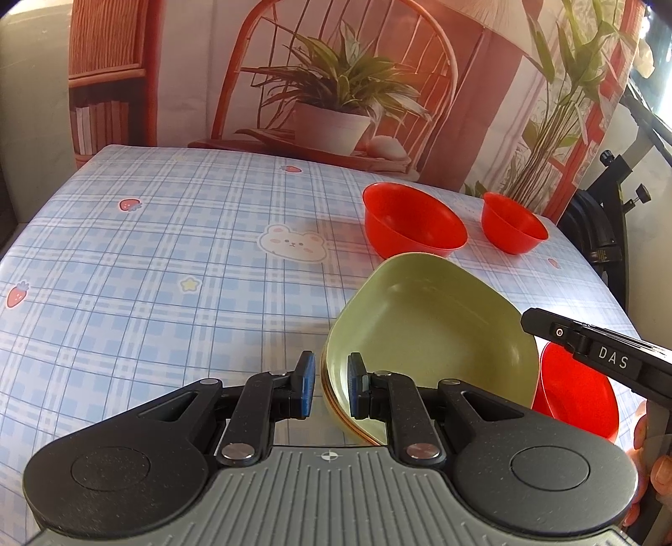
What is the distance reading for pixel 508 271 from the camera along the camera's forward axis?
0.364m

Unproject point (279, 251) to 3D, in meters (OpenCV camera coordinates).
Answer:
(-0.046, -0.030, 0.286)

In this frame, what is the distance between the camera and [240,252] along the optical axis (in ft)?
0.897

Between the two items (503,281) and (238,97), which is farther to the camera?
(238,97)

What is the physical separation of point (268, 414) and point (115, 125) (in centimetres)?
59.5

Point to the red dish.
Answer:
[576,395]

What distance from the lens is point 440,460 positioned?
0.183 ft

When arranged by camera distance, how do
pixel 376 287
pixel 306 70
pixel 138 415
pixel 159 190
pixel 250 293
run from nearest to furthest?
pixel 138 415
pixel 376 287
pixel 250 293
pixel 159 190
pixel 306 70

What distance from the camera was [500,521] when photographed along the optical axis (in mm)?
36

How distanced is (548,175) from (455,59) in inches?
15.66

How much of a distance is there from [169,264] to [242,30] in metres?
0.398

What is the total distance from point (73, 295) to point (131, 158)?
10.36 inches

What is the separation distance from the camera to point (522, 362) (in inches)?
7.13

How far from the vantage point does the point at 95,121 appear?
0.395 m

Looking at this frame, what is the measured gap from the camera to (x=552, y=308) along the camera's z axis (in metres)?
0.336

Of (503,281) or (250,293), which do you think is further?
(503,281)

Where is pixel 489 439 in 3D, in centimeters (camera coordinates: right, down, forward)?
(3.7, 3.6, 5.9)

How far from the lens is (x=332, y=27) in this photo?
1.231 ft

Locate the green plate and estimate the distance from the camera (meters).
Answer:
[429,336], 0.208 meters
